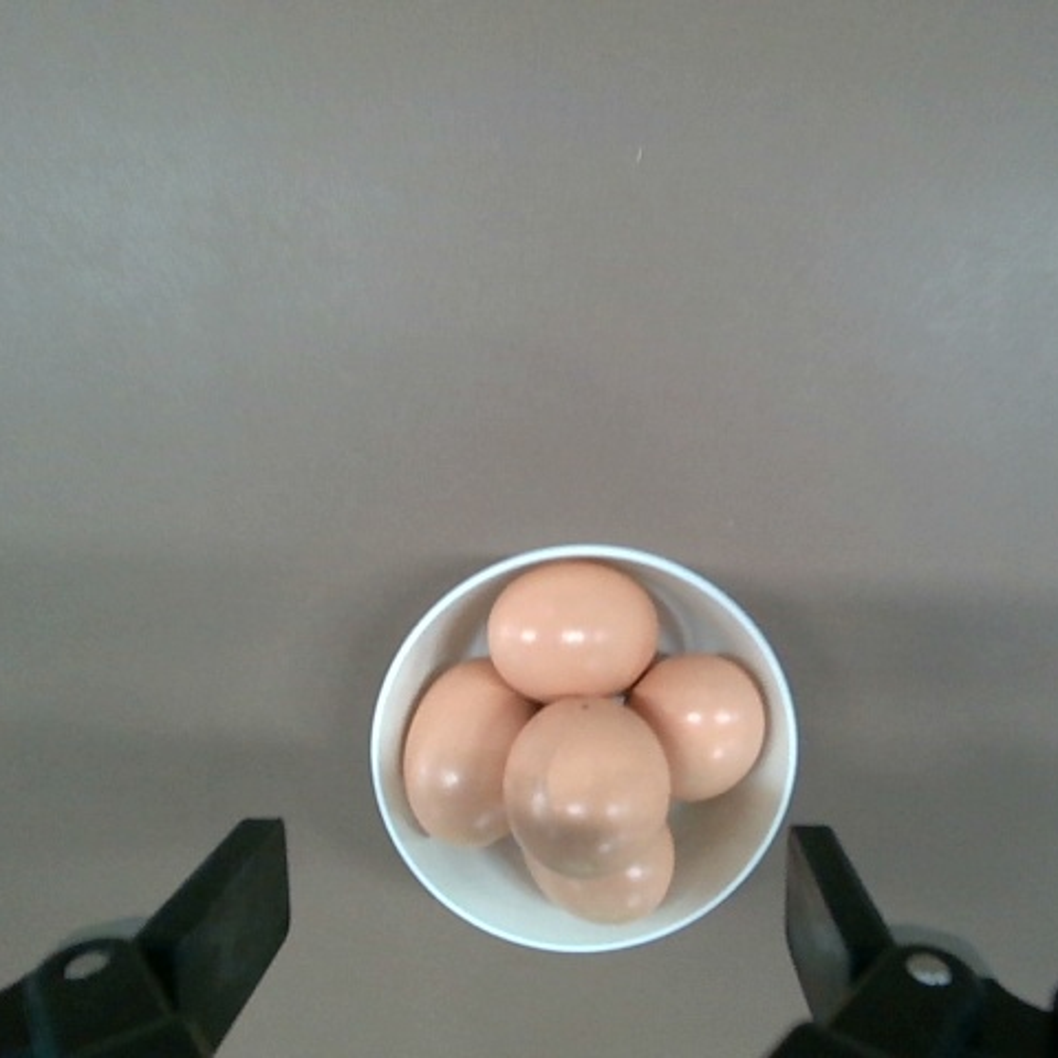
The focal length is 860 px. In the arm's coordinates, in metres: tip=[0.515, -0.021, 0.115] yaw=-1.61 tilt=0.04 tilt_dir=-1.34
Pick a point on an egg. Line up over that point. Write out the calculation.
Egg: pixel (574, 627)
Where the gripper would land: (546, 764)
Offset right in the picture ≈ 0.008 m
Offset up in the picture ≈ 0.026 m
Picture right, in the arm's axes = (cos(yaw), sin(yaw)) = (cos(-1.61), sin(-1.61)) = (-0.039, -0.999)
Picture up, in the arm's axes = (-sin(yaw), cos(yaw)) = (0.999, -0.039)
Move = offset right · picture right + offset up · picture up = 0.008 · (-0.039, -0.999) + 0.026 · (0.999, -0.039) = (0.026, -0.009) m
New position = tip + move = (0.515, -0.021) + (0.026, -0.009) = (0.541, -0.030) m
Length of the move = √(0.026² + (-0.009)²) = 0.028 m
Lined up before the move (within 0.02 m)? 0.028 ≥ 0.02, so no
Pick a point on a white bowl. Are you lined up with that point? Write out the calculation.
White bowl: pixel (724, 832)
Where the gripper would land: (546, 764)
Offset right in the picture ≈ 0.052 m
Offset up in the picture ≈ -0.039 m
Picture right, in the arm's axes = (cos(yaw), sin(yaw)) = (cos(-1.61), sin(-1.61)) = (-0.039, -0.999)
Picture up, in the arm's axes = (-sin(yaw), cos(yaw)) = (0.999, -0.039)
Move = offset right · picture right + offset up · picture up = 0.052 · (-0.039, -0.999) + (-0.039) · (0.999, -0.039) = (-0.041, -0.050) m
New position = tip + move = (0.515, -0.021) + (-0.041, -0.050) = (0.474, -0.071) m
Length of the move = √((-0.041)² + (-0.050)²) = 0.065 m
Lined up (within 0.02 m)? 0.065 ≥ 0.02, so no
